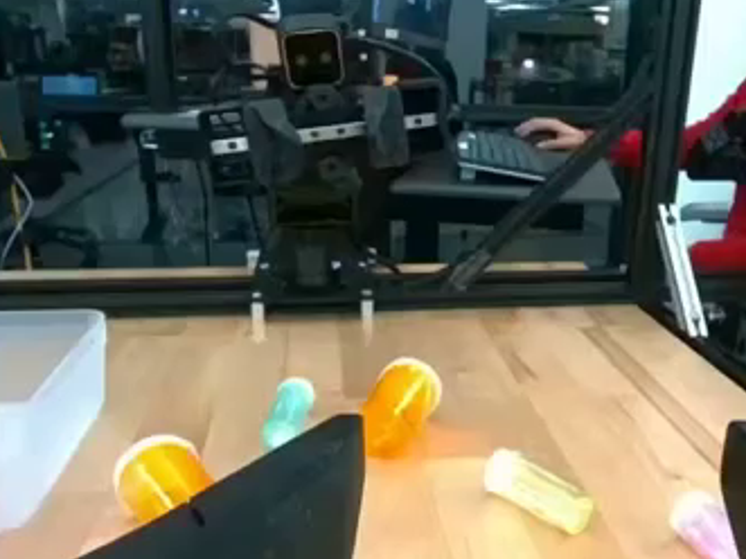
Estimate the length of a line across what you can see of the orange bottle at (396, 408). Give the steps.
Real span ≈ 4.2 cm
Endpoints: (371, 392), (423, 425)
Span in the image = √((423 − 371)² + (425 − 392)²) = 62 px
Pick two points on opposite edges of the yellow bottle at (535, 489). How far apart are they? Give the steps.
Real span ≈ 7.1 cm
Endpoints: (487, 463), (588, 518)
Span in the image = √((588 − 487)² + (518 − 463)²) = 115 px
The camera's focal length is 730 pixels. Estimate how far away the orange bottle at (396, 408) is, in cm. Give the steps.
Distance = focal length × real span ÷ span in the image = 730 × 4.2 ÷ 62 = 49.5 cm
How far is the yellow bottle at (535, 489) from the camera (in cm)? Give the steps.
Distance = focal length × real span ÷ span in the image = 730 × 7.1 ÷ 115 = 45.1 cm
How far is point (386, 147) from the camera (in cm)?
55.8
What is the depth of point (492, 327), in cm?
76.0
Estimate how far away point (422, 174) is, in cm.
123.4
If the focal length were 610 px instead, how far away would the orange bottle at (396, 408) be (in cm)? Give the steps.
Distance = focal length × real span ÷ span in the image = 610 × 4.2 ÷ 62 = 41.3 cm
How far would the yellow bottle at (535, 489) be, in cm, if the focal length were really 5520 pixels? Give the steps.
Distance = focal length × real span ÷ span in the image = 5520 × 7.1 ÷ 115 = 340.8 cm
